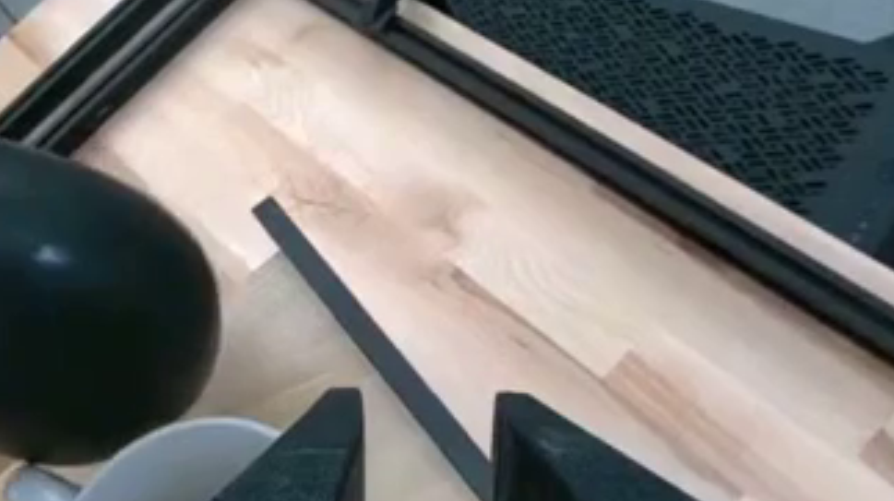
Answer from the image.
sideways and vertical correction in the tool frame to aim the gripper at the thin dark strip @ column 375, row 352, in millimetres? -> Left: 1 millimetre; down: 89 millimetres.
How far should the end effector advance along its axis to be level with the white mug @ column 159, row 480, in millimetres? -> 147 millimetres.
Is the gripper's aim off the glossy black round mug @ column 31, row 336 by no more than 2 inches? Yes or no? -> No.
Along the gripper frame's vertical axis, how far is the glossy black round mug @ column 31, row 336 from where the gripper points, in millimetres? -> Down: 54 millimetres.
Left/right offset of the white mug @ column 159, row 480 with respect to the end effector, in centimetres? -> Left: 7.0 centimetres.
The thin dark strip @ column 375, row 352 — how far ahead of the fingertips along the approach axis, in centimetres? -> 20.9 centimetres.
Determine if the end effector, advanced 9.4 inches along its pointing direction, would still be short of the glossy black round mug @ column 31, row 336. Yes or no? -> No.
